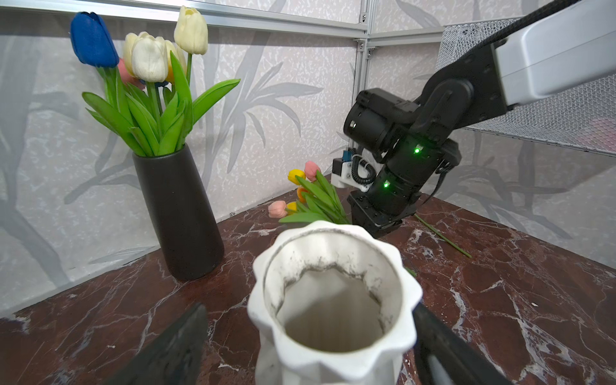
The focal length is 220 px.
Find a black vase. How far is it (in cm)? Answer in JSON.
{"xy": [170, 179], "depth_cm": 30.0}
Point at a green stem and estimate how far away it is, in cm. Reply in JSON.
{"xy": [420, 219], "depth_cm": 51.8}
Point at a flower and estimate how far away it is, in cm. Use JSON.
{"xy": [90, 39], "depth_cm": 20.6}
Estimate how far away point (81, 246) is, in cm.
39.8
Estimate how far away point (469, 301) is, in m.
0.35
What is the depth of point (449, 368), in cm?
6.8
